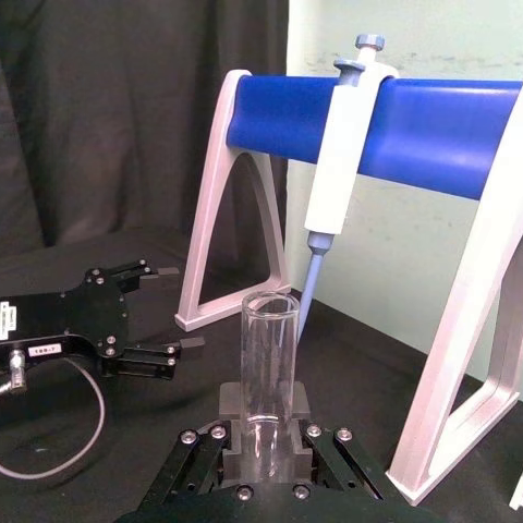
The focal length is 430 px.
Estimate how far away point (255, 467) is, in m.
0.140
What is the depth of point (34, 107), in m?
0.628
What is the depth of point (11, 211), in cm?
64.8
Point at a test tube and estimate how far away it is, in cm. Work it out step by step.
Position in the image: (279, 338)
Edges: (241, 386), (292, 388)
Span in the image = √((292 - 241)² + (388 - 386)²) = 51 px
Real span ≈ 1.7 cm
Distance from the camera = focal length · real span / span in the image = 430 · 1.7 / 51 = 14.3 cm
